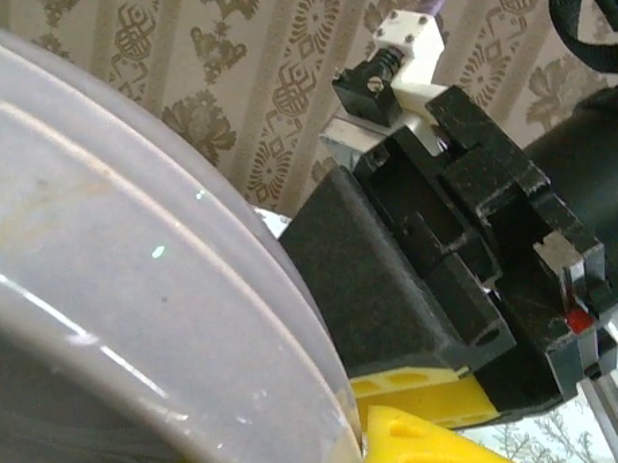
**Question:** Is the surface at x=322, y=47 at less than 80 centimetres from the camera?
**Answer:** Yes

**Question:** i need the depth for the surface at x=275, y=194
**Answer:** 48.7 centimetres

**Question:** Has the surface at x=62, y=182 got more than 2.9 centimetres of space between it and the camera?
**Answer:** Yes

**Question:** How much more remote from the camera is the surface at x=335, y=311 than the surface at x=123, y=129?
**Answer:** 6.1 centimetres

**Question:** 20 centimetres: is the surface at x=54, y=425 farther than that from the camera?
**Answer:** No

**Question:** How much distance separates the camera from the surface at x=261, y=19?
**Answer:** 42.4 centimetres

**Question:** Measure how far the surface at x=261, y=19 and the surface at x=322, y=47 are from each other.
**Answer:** 5.3 centimetres

